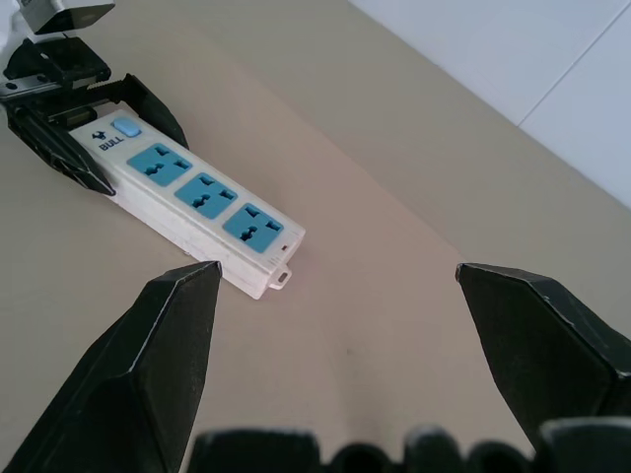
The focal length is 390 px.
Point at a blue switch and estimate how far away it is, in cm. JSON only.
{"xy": [125, 125], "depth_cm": 28.4}
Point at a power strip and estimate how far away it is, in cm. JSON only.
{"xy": [165, 186], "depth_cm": 26.9}
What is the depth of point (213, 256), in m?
0.277
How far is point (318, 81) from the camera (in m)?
0.522
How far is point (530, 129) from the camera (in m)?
0.615
